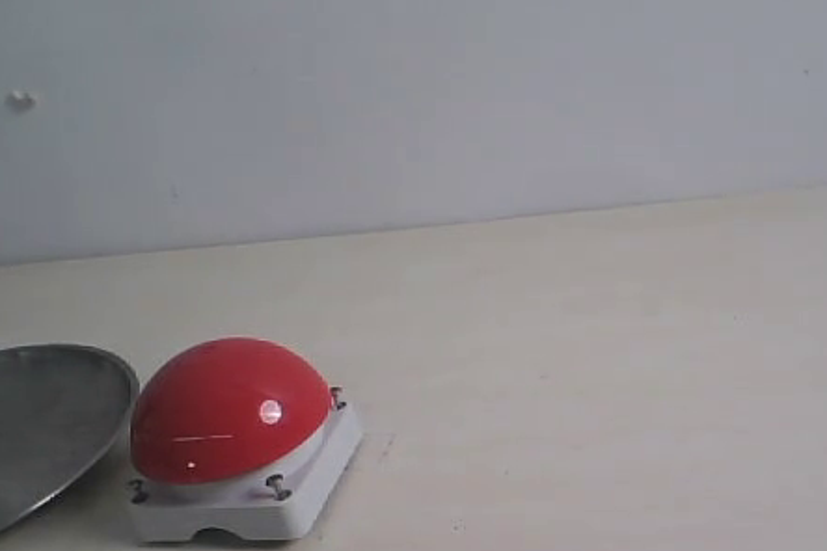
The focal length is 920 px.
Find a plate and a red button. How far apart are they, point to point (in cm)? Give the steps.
Plate: pixel (13, 442), depth ~ 51.7 cm
Red button: pixel (226, 410), depth ~ 40.4 cm
Difference across the image ~ 15.5 cm
Depth difference = 51.7 - 40.4 = 11.3 cm
Distance = sqrt(difference across the image**2 + depth difference**2) = sqrt(15.5**2 + 11.3**2) = 19.2 cm
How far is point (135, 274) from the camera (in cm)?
70.5
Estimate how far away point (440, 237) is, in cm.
68.6
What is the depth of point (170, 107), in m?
0.681
